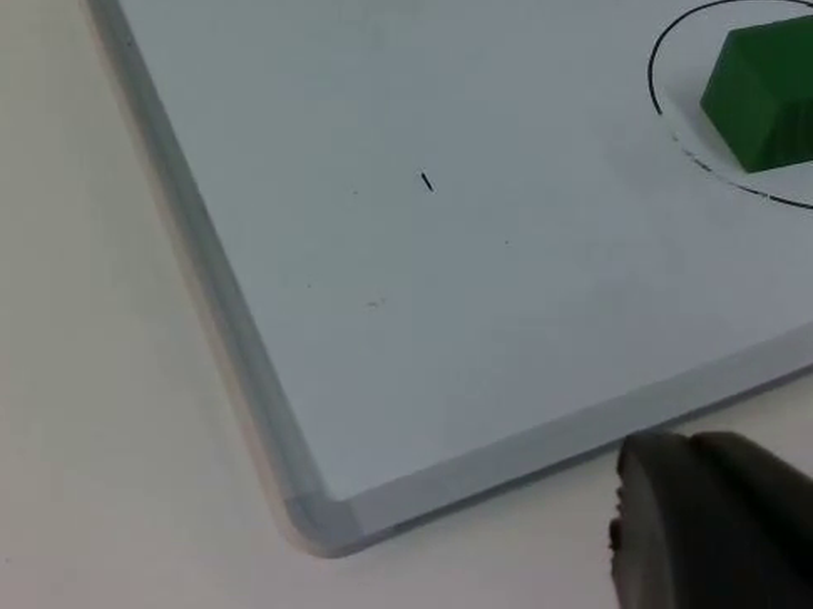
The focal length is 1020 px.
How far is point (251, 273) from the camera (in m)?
0.48
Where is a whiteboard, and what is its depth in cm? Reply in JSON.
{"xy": [480, 240], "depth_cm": 48.7}
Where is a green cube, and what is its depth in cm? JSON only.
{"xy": [758, 94], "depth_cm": 48.2}
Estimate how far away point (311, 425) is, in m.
0.43
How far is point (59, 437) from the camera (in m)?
0.43
